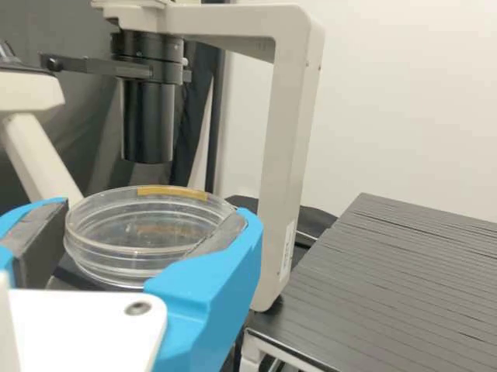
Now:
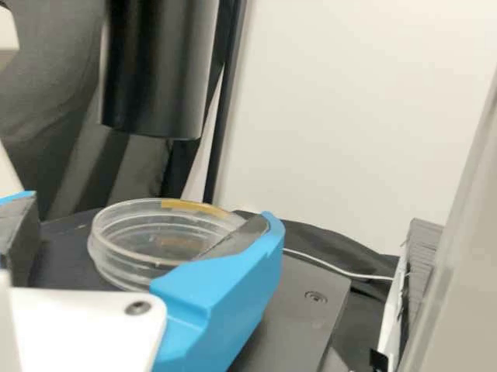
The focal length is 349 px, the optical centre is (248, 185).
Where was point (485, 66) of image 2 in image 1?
[416, 115]
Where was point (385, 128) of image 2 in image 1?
[345, 168]
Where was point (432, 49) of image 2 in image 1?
[372, 105]
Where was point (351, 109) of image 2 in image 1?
[317, 155]
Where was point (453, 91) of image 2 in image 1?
[393, 136]
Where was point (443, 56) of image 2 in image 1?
[381, 110]
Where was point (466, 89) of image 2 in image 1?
[403, 134]
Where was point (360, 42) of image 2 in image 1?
[317, 103]
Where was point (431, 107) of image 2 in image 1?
[378, 150]
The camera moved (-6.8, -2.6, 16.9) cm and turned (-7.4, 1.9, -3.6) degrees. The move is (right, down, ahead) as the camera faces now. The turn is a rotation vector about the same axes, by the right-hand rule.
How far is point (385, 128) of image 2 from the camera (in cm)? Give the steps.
In image 1: (345, 168)
Lens distortion: small
Without the rotation = (345, 168) rotated by (7.4, -1.9, 3.6) degrees = (336, 128)
Disparity in x = 336 - 385 = -49 px
Pixels from centre = 336 - 248 = 88 px
Depth = (focal length * move right - pixels from centre * move ahead) / disparity = (349 * (-6.8) - 88 * 16.9) / (-49) = (-2373.2 - 1487.2) / (-49) = -3860.4 / (-49) = 78.8 cm
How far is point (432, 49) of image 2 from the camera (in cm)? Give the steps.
In image 1: (372, 105)
Lens distortion: small
Without the rotation = (372, 105) rotated by (7.4, -1.9, 3.6) degrees = (370, 65)
Disparity in x = 370 - 432 = -62 px
Pixels from centre = 370 - 248 = 122 px
Depth = (focal length * move right - pixels from centre * move ahead) / disparity = (349 * (-6.8) - 122 * 16.9) / (-62) = (-2373.2 - 2061.8) / (-62) = -4435 / (-62) = 71.5 cm
